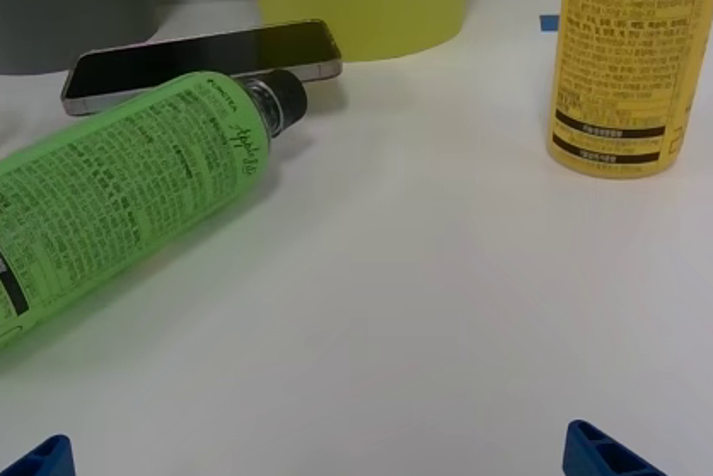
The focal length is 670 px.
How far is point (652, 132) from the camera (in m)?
0.303
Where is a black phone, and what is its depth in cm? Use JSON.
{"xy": [306, 50], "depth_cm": 39.8}
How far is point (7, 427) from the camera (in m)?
0.231
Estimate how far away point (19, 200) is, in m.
0.244
